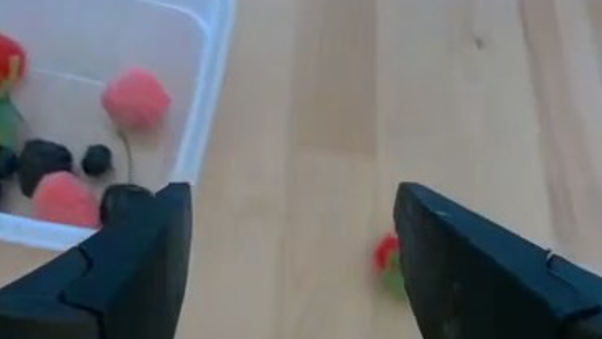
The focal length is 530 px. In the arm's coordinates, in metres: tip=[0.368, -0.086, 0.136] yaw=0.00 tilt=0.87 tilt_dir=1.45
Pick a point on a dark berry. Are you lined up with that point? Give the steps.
Dark berry: pixel (46, 156)
Going straight down, the gripper lands at: (216, 318)
Error right in the picture ≈ -0.080 m
Error up in the picture ≈ 0.064 m
Picture right, in the arm's axes = (cos(yaw), sin(yaw)) = (cos(0.00), sin(0.00)) = (1.000, 0.000)
Picture up, in the arm's axes = (-sin(yaw), cos(yaw)) = (0.000, 1.000)
Move = error right · picture right + error up · picture up = -0.080 · (1.000, 0.000) + 0.064 · (0.000, 1.000) = (-0.080, 0.064) m
Goal = tip + move = (0.368, -0.086) + (-0.080, 0.064) = (0.288, -0.022) m
Distance to move = √((-0.080)² + 0.064²) = 0.102 m
Lined up (within 0.02 m)? 0.102 ≥ 0.02, so no
